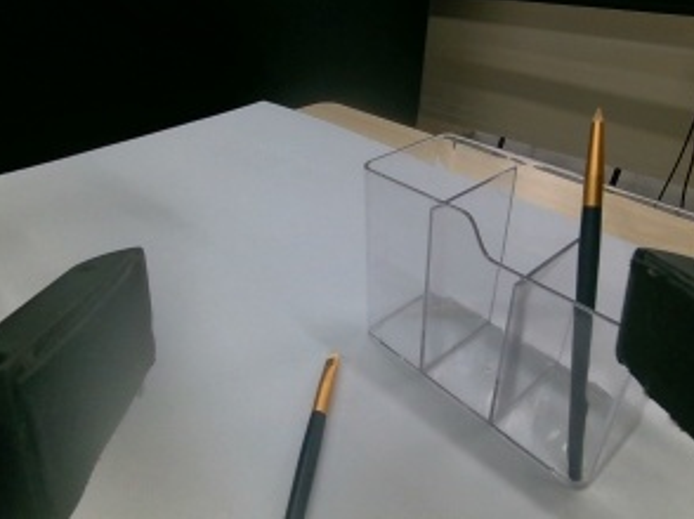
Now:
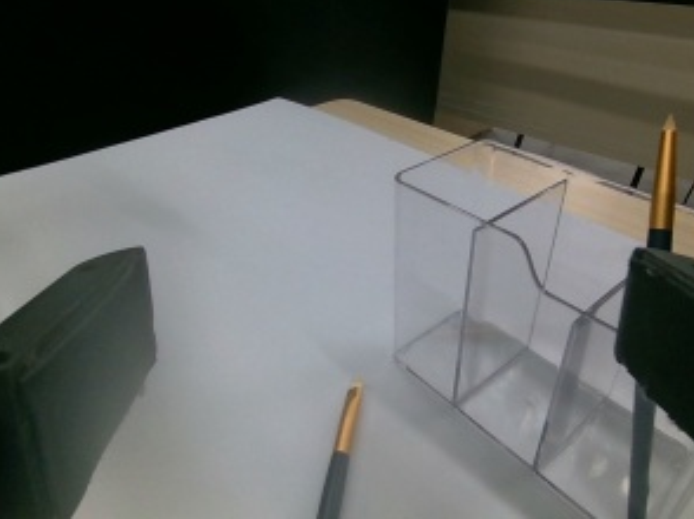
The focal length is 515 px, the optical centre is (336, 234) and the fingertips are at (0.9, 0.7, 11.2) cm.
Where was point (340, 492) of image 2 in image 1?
[317, 445]
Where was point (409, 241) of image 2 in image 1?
[377, 223]
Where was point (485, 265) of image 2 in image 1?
[442, 242]
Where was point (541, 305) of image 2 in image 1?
[499, 282]
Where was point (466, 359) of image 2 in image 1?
[430, 331]
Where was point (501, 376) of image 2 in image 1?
[465, 346]
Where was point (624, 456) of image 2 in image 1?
[564, 408]
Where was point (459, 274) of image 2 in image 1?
[421, 254]
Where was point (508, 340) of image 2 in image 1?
[471, 316]
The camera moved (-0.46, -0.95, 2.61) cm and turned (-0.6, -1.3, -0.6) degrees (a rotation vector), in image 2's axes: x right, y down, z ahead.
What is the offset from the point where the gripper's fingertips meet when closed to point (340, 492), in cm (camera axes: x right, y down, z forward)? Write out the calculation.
In image 1: (317, 445)
Lens distortion: small
Without the rotation = (317, 445) rotated by (0.6, 1.3, 0.6) degrees = (327, 438)
Disparity in y = 438 - 492 = -54 px
Pixels from centre = 438 - 234 = 204 px
Depth = (focal length · move down - pixels from centre · move ahead) / disparity = (515 · (-0.95) - 204 · 2.61) / (-54) = (-489.25 - 532.44) / (-54) = -1021.69 / (-54) = 18.9 cm
Right of the camera = (x - centre x) · depth / focal length = (340 - 336) · 18.9 / 515 = 0.1 cm
Down from the camera = (y - centre y) · depth / focal length = (492 - 234) · 18.9 / 515 = 9.5 cm
Offset = (right, down, depth) - fingertips = (0.1, 9.5, 18.9) - (0.9, 0.7, 11.2) = (-0.8, 8.8, 7.7) cm
Between the fingers? no
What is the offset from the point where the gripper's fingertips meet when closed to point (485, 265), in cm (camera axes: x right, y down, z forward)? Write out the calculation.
In image 1: (442, 242)
Lens distortion: small
Without the rotation = (442, 242) rotated by (0.6, 1.3, 0.6) degrees = (454, 238)
Disparity in x = 454 - 485 = -31 px
Pixels from centre = 454 - 336 = 118 px
Depth = (focal length · move right - pixels from centre · move ahead) / disparity = (515 · (-0.46) - 118 · 2.61) / (-31) = (-236.9 - 307.98) / (-31) = -544.88 / (-31) = 17.6 cm
Right of the camera = (x - centre x) · depth / focal length = (485 - 336) · 17.6 / 515 = 5.1 cm
Down from the camera = (y - centre y) · depth / focal length = (265 - 234) · 17.6 / 515 = 1.1 cm
Offset = (right, down, depth) - fingertips = (5.1, 1.1, 17.6) - (0.9, 0.7, 11.2) = (4.2, 0.4, 6.4) cm
Between the fingers? no
